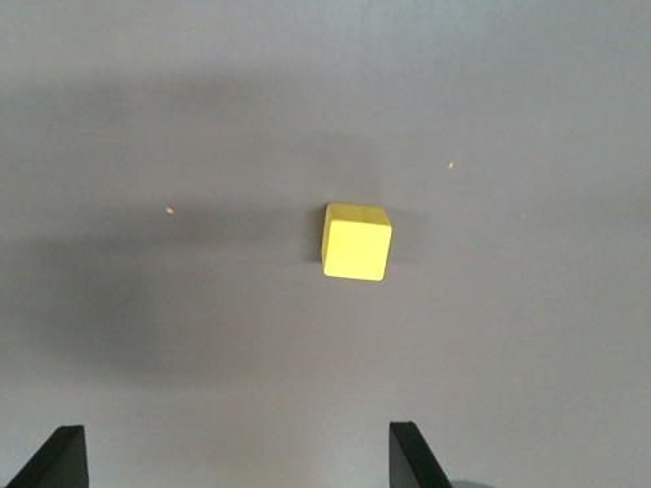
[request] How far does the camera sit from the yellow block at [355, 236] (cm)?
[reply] It's 41.8 cm away.
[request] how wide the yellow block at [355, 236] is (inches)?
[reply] 2.1 in
